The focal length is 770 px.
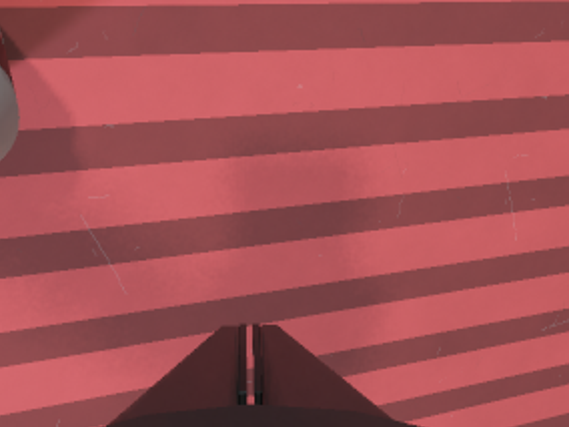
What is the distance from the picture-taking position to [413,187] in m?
0.462

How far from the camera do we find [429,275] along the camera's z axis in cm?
50.9

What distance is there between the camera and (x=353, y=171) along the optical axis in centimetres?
43.8

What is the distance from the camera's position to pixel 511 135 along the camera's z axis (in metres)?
0.471

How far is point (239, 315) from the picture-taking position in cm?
46.3

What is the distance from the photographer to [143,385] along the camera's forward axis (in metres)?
0.463

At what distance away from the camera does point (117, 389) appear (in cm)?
45.7

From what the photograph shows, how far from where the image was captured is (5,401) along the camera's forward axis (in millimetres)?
429
